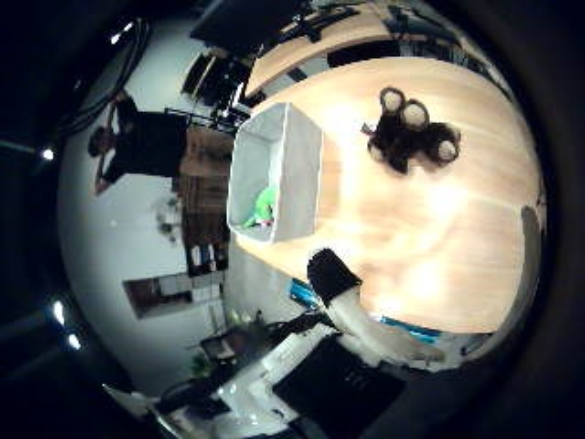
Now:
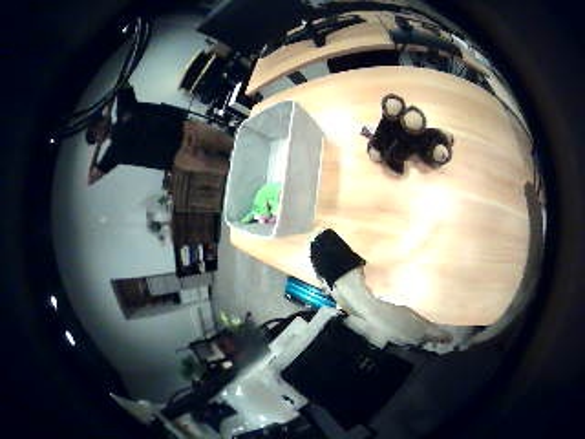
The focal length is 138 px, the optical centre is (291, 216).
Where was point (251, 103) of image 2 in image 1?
[252, 103]
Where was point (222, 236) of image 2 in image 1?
[231, 237]
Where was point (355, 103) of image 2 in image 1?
[354, 98]
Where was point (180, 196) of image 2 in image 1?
[189, 198]
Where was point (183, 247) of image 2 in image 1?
[194, 248]
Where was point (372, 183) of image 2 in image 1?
[374, 184]
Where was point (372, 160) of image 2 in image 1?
[373, 159]
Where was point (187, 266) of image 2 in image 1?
[198, 265]
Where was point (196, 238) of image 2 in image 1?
[207, 238]
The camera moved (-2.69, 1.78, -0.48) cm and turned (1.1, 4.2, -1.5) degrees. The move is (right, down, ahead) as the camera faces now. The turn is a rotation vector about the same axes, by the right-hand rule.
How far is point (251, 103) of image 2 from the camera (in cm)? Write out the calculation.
Match in image 1: (252, 103)
Lens distortion: too large to triangulate
Estimated depth ≈ 178.6 cm
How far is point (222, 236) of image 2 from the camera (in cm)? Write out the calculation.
Match in image 1: (231, 237)
Lens distortion: small
With the camera's turn undone = (231, 237) rotated by (-1.1, -4.2, 1.5) degrees = (218, 239)
Disparity in x = 218 - 222 = -4 px, too small to triangulate
Estimated depth ≈ 236.9 cm
